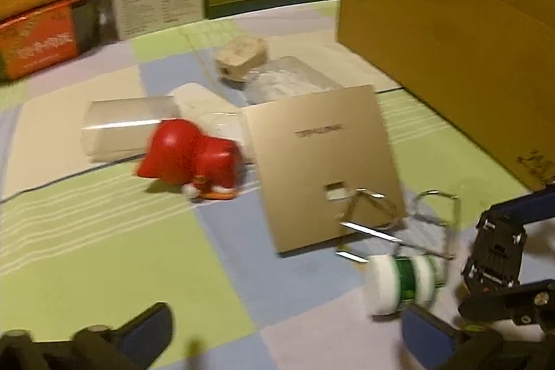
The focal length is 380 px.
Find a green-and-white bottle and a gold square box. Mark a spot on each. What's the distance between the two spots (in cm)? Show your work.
Green-and-white bottle: at (403, 284), depth: about 17.5 cm
Gold square box: at (325, 168), depth: about 21.9 cm
Offset in the image plane: about 7.0 cm
Depth offset = 21.9 - 17.5 = 4.4 cm
Straight-line distance = sqrt(offset in the image plane^2 + depth offset^2) = sqrt(7.0^2 + 4.4^2) = 8.3 cm
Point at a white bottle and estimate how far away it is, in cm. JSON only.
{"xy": [206, 102], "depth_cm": 30.4}
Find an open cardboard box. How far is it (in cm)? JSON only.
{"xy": [489, 56], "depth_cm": 25.5}
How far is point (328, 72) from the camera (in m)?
0.383
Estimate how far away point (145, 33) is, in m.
0.456
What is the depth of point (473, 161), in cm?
29.1
